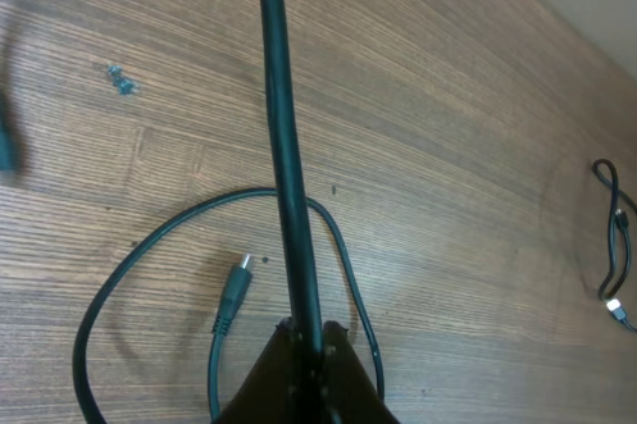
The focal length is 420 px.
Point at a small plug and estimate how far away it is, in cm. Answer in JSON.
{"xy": [240, 277], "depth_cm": 26.8}
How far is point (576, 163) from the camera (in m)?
0.508
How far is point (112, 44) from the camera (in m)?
0.238
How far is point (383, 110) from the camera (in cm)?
34.5
